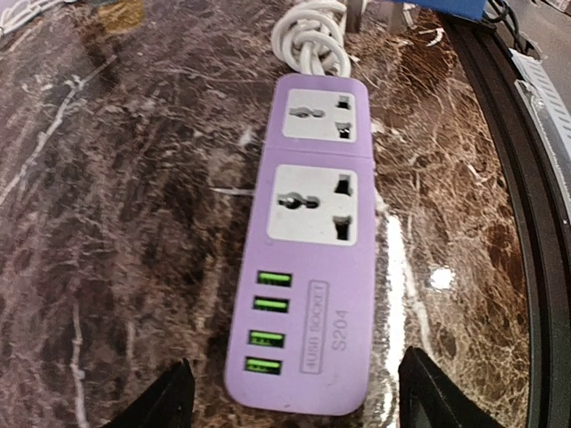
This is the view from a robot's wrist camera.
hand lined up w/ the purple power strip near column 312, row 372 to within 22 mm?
yes
